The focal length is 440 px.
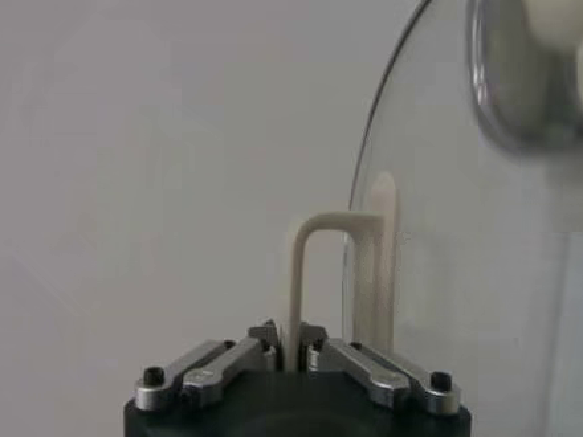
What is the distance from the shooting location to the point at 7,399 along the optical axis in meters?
0.58

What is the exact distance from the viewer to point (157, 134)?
55.2 cm

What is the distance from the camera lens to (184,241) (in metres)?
0.56

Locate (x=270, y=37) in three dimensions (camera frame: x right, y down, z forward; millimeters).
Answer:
(-26, -223, 539)

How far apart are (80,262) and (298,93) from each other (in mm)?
362

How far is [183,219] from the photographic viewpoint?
1.818 feet

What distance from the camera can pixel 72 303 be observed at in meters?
0.57

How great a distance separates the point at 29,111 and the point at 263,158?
32.1 centimetres

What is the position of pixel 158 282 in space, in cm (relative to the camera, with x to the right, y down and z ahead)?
(-17.4, 8.4, 55.8)

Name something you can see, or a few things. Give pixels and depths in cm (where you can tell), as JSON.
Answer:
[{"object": "glass", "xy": [465, 282]}, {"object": "handle", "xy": [326, 257], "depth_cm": 55.3}]

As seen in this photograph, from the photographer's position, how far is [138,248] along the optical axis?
55.8cm

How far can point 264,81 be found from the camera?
1.780ft

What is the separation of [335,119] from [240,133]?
0.12m

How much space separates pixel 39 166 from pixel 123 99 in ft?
0.49

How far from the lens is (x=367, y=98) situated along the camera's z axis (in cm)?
54.2
